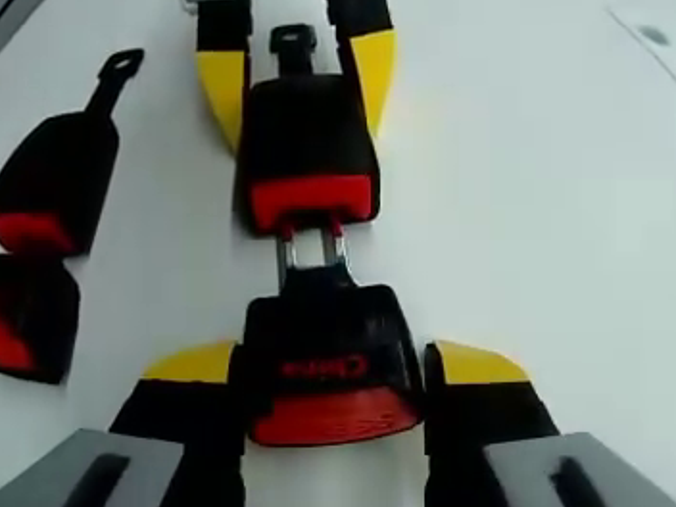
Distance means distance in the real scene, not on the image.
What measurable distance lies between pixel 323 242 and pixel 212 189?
0.189 ft

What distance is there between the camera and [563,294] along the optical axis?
145 mm

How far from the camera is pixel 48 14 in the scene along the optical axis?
0.28 metres

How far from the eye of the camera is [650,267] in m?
0.15

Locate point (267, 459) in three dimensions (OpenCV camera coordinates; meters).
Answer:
(-0.021, 0.068, 0.118)

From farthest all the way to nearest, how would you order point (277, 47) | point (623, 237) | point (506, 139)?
point (277, 47)
point (506, 139)
point (623, 237)

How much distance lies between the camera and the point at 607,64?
230 millimetres

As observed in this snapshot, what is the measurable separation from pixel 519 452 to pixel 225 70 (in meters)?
0.17

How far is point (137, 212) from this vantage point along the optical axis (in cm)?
16.4

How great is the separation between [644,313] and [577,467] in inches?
4.77

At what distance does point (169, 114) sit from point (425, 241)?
14.8 cm

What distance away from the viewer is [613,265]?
0.494 feet

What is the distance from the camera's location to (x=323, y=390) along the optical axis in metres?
0.10

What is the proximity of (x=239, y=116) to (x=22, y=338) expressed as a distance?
126 millimetres

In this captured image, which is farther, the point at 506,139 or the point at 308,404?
the point at 506,139

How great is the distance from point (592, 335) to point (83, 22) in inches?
16.57

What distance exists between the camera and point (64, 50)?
9.41 inches

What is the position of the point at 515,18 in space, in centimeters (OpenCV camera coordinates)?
(14.4, -17.6, 25.7)

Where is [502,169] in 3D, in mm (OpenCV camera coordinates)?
(78, -37, 178)

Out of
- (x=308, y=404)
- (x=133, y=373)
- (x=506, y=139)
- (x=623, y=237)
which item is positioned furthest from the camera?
(x=506, y=139)

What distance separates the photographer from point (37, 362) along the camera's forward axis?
10.8cm

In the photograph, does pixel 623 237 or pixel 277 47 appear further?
pixel 277 47

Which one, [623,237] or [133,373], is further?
[623,237]
